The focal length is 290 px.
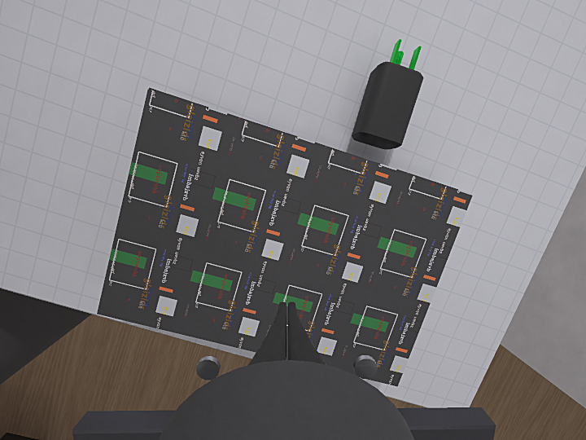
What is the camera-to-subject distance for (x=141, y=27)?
7.09 inches

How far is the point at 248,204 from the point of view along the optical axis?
167mm

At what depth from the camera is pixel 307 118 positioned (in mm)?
195

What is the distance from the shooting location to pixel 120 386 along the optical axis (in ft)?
3.38

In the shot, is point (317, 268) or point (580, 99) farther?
point (580, 99)

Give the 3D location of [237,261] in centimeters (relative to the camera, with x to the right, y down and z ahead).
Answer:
(-3.3, 2.4, 17.2)

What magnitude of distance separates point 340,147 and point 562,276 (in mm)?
484

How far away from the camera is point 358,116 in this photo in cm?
18.7

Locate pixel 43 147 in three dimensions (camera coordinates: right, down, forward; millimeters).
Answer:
(-162, -47, 187)

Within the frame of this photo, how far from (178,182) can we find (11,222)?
130 millimetres

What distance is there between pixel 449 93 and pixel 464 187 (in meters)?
0.07

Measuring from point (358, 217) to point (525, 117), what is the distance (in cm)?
14.7

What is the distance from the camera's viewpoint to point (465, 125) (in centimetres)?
20.2

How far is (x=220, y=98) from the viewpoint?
18.9cm

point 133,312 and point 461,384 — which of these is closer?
point 133,312

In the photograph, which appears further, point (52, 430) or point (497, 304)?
point (52, 430)

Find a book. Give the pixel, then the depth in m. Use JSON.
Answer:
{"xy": [275, 238], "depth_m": 0.171}

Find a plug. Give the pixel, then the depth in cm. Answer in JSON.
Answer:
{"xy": [388, 102], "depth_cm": 17.1}

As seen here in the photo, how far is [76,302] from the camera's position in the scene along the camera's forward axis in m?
0.20
